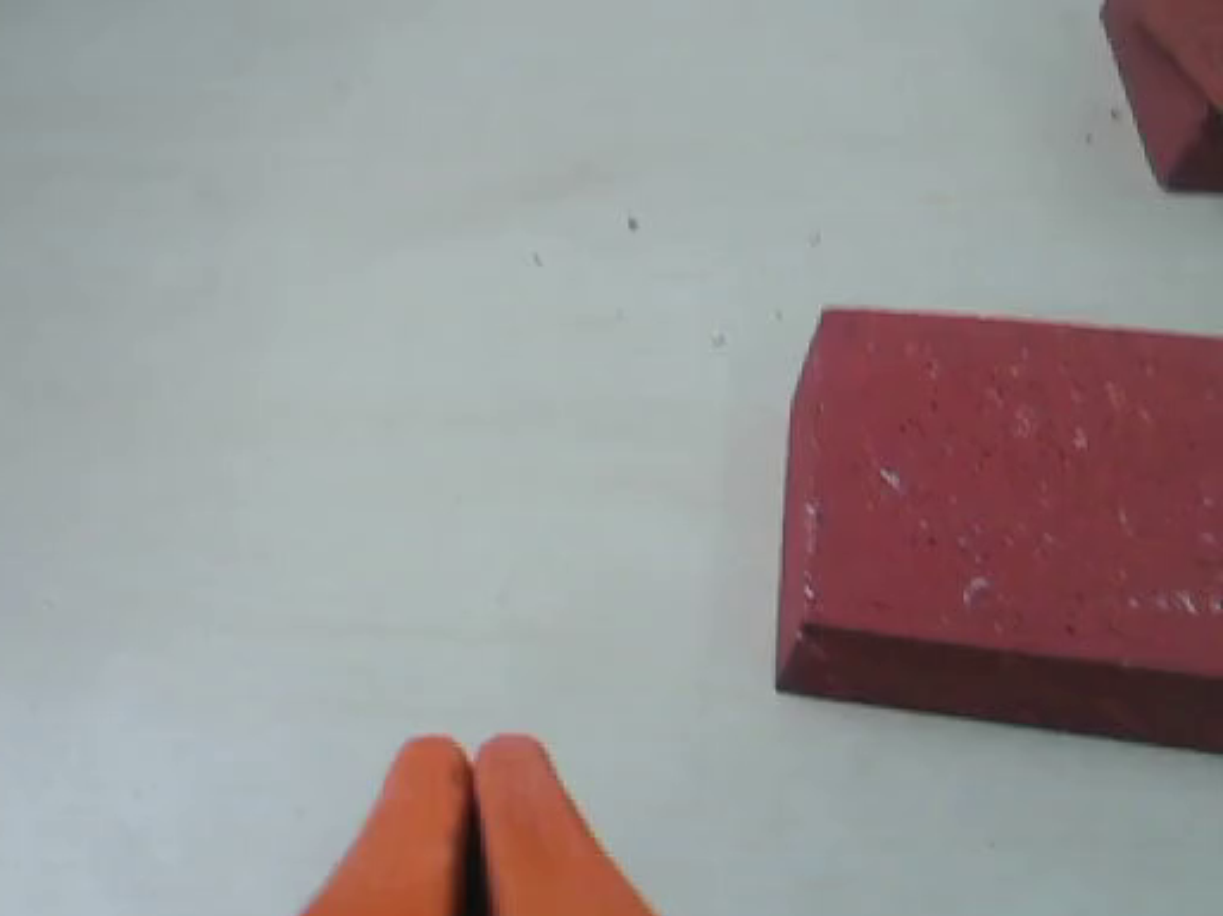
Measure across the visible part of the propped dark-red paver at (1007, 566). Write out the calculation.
Real span ≈ 12.3 cm
Edge pixels: (997, 720), (1023, 321)
Apparent span = √((1023 − 997)² + (720 − 321)²) = 400 px
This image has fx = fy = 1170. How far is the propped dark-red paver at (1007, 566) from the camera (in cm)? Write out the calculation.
Distance = focal length × real span / apparent span = 1170 × 12.3 / 400 = 36.0 cm
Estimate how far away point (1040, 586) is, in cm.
31.8
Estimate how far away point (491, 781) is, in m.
0.10
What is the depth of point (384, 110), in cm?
51.8
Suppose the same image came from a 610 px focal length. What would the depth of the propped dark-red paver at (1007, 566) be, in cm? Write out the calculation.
Distance = focal length × real span / apparent span = 610 × 12.3 / 400 = 18.8 cm
